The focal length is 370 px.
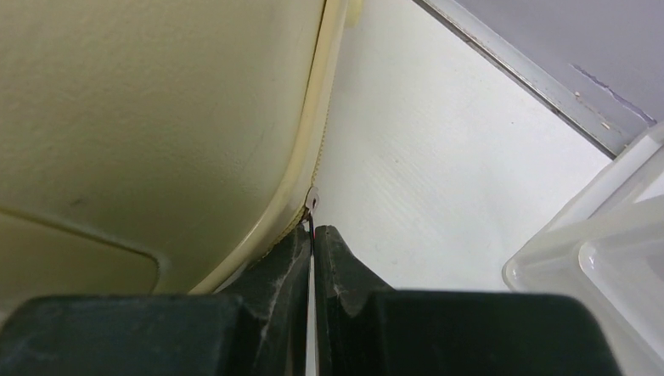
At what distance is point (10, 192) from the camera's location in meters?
0.064

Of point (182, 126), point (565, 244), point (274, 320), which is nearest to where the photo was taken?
point (274, 320)

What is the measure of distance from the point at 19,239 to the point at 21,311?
0.163 ft

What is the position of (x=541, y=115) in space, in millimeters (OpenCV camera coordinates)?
(151, -53, 269)

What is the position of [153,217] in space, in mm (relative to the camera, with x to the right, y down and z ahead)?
(-43, 7, 86)

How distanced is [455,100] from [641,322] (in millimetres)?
169

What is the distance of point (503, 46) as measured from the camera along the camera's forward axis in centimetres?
29.1

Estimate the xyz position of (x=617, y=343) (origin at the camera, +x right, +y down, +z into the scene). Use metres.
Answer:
(0.136, 0.074, 0.179)

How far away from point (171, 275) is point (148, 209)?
0.019 m

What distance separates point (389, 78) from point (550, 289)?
171 mm

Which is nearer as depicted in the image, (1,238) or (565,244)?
(1,238)

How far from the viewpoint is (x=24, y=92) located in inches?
2.42

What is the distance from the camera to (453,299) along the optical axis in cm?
3.4

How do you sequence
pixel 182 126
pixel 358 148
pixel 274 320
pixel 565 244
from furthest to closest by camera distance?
1. pixel 358 148
2. pixel 565 244
3. pixel 182 126
4. pixel 274 320

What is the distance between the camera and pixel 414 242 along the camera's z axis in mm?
235

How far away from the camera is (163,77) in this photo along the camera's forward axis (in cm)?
7.5

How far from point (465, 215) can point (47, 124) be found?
228 mm

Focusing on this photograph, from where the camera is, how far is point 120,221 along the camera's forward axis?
8.1 centimetres

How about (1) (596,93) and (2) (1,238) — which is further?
(1) (596,93)

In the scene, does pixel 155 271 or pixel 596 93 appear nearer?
pixel 155 271

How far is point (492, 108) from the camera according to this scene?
0.269 m

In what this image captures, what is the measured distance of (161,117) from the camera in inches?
3.04

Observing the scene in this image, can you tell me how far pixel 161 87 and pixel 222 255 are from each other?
4.7 cm
